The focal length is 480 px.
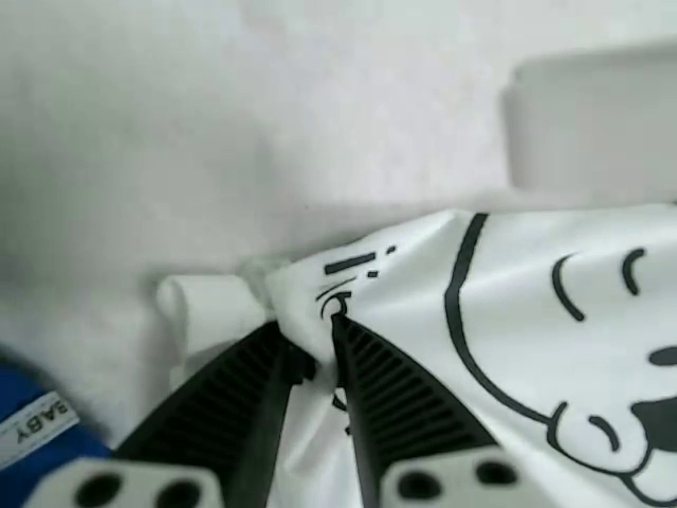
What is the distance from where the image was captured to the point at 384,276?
0.424ft

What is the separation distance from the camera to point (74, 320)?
0.134 m

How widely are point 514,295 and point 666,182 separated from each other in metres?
0.060

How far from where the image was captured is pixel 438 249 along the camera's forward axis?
13.0 centimetres

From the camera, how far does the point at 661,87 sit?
132 millimetres

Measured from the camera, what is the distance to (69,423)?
126 mm

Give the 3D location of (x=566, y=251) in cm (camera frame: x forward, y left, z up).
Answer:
(13.3, -6.3, 0.1)

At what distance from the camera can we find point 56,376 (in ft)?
0.458

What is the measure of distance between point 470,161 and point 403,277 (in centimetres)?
4.0

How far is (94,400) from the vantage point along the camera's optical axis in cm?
14.2

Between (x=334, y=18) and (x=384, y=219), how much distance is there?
0.185 feet

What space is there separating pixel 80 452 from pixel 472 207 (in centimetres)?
12.9

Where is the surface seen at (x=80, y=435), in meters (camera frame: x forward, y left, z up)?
(0.130, 0.070, -0.049)

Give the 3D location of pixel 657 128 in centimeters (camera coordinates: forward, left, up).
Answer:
(13.6, -9.1, 3.6)

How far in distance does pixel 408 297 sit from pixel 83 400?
10.1cm

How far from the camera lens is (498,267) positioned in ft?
0.432

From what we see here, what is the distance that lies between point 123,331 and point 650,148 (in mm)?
161

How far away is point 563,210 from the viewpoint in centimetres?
14.6
